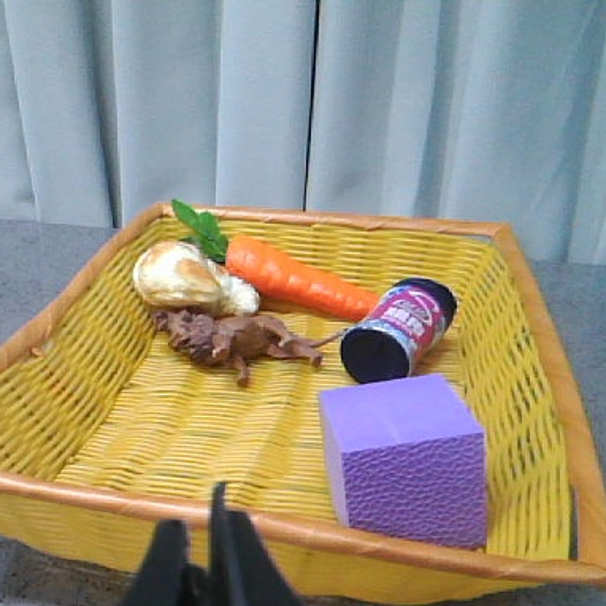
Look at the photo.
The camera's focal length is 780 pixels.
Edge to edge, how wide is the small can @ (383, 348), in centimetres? 4.1 cm
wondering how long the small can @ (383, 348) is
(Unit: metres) 0.088 m
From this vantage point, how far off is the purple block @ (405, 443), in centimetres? 32.7 cm
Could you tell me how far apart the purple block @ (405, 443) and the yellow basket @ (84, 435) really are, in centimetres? 19.6 cm
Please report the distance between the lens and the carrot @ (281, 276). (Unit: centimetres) 58.5 cm
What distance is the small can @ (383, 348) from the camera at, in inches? 19.1 in
